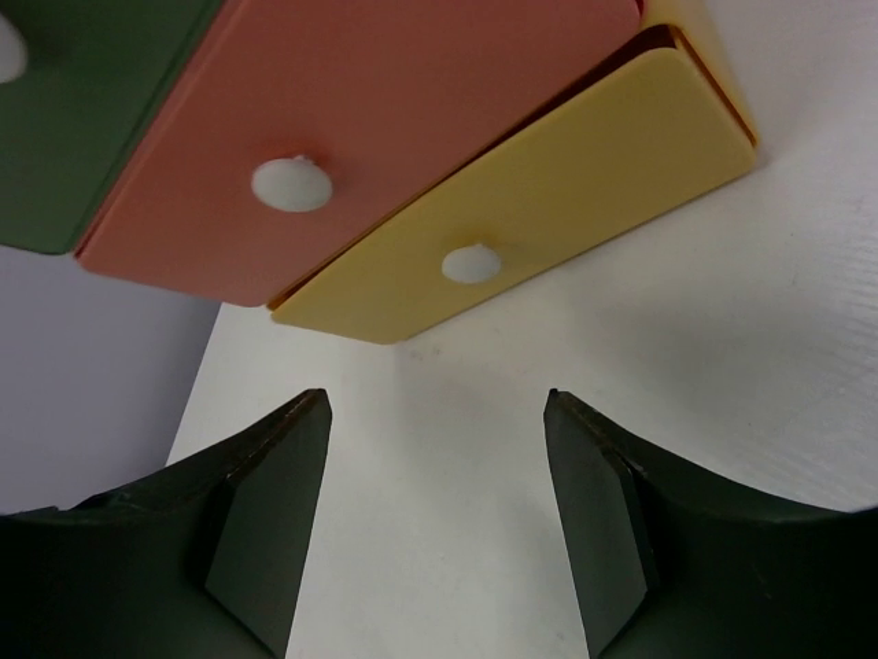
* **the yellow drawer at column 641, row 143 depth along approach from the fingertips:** 6 centimeters
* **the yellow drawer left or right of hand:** Right
